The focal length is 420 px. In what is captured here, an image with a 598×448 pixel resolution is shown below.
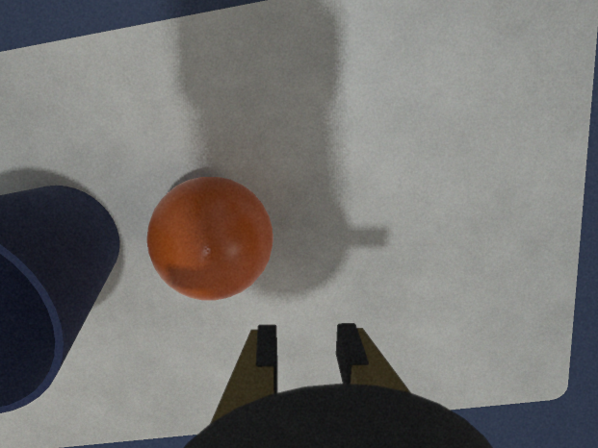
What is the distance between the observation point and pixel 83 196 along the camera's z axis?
0.681 feet

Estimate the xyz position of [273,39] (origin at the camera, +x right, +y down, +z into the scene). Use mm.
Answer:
(-12, -83, 189)

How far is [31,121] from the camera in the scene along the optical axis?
0.201 metres

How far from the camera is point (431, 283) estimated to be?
23.3 centimetres

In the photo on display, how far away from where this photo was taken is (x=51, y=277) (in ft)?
0.479

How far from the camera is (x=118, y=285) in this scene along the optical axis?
0.763ft

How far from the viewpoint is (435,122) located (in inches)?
7.98

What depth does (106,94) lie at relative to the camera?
197mm

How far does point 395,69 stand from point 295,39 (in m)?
0.048

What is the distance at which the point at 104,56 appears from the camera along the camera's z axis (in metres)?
0.191

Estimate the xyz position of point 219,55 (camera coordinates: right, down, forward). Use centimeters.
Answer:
(-3.7, -7.7, 19.1)

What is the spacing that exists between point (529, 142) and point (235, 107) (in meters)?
0.141

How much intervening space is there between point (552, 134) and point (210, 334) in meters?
0.206

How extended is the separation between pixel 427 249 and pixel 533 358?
96 mm
